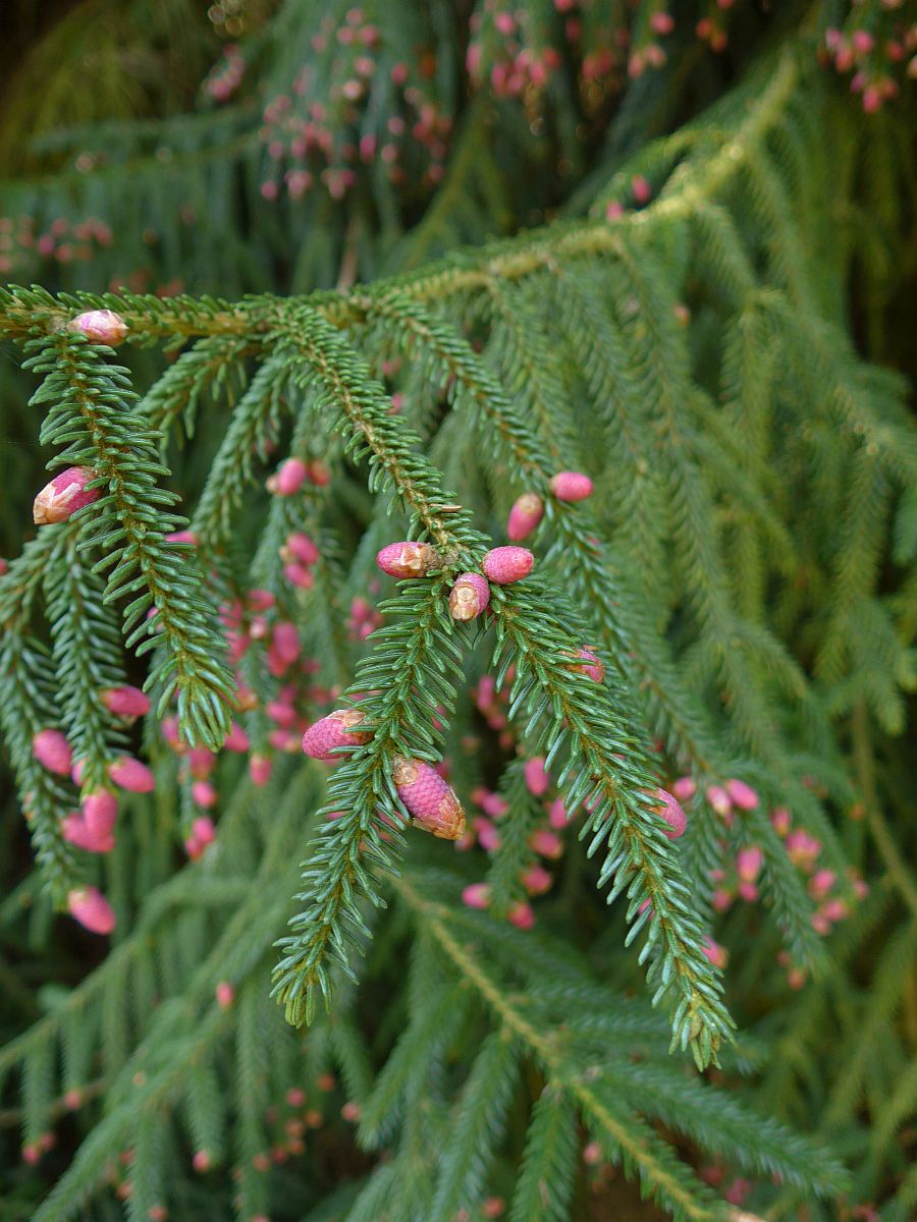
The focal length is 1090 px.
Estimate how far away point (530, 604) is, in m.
0.191
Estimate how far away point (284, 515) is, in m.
0.272
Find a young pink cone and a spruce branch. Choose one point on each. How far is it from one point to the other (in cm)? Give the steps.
Young pink cone: at (428, 798), depth: about 17.7 cm
Spruce branch: at (136, 530), depth: about 18.8 cm
Difference across the image: about 6.8 cm
Depth difference = 18.8 - 17.7 = 1.1 cm
Straight-line distance = sqrt(difference across the image^2 + depth difference^2) = sqrt(6.8^2 + 1.1^2) = 6.9 cm
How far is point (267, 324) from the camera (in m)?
0.239
